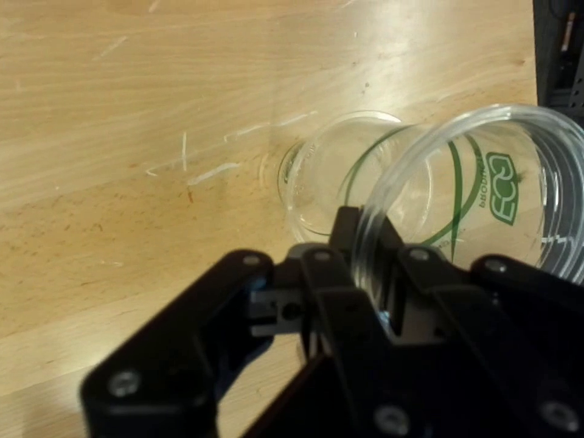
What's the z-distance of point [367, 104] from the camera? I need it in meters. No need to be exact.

0.37m

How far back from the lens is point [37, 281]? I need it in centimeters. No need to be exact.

31cm

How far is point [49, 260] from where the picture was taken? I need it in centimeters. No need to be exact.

31cm

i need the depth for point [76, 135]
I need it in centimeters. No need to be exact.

30cm

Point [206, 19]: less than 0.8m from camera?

yes

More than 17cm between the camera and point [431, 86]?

yes

